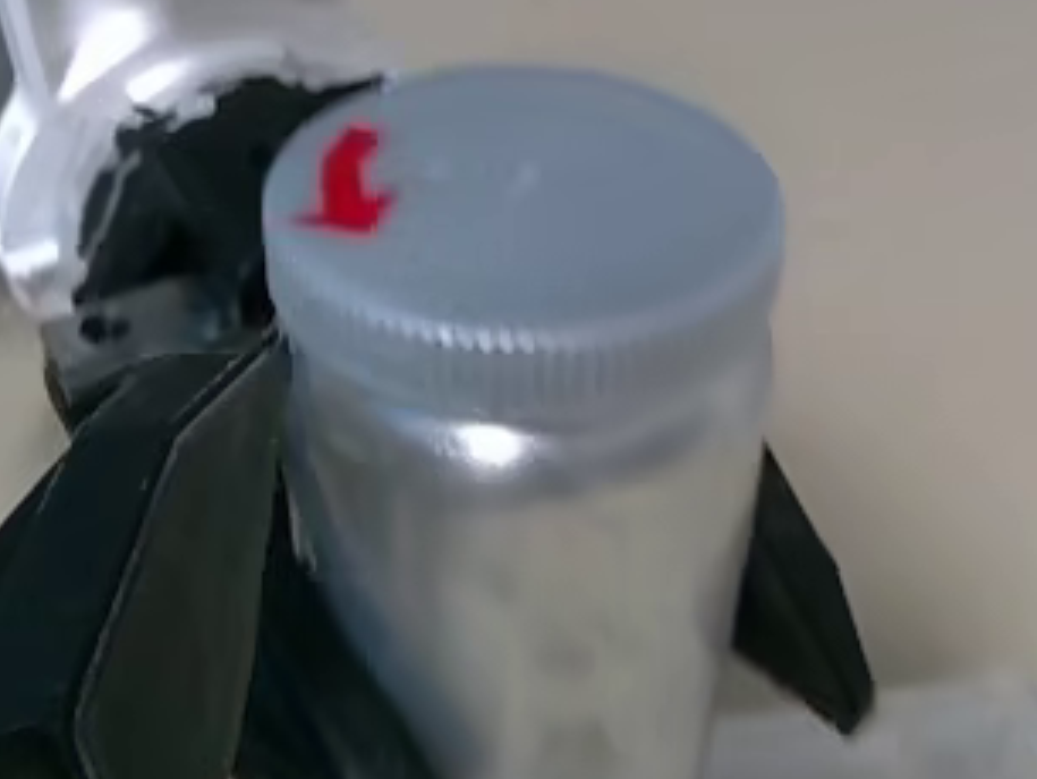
If I put my fingers on the left side of the grey cap @ (532, 246), from the camera's view, are they between the grey cap @ (532, 246) and the red arrow?
yes
Which image half, left or right, should the arm drop a lid in so it shares a side with the red arrow?
left
